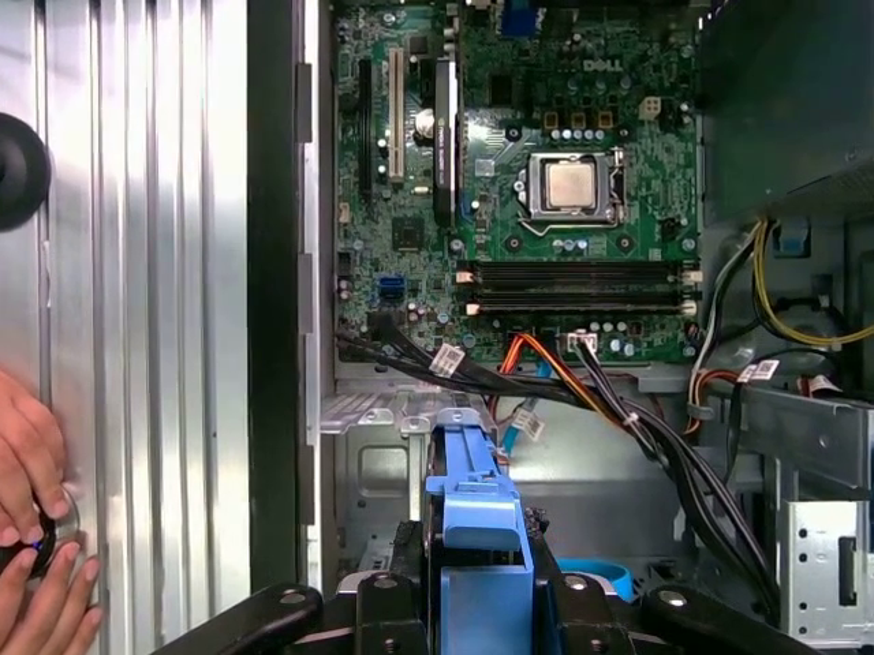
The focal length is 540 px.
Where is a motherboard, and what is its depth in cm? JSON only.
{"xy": [516, 142], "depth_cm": 36.4}
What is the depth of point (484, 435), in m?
0.20
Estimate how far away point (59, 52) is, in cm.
38.3
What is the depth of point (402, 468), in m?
0.38
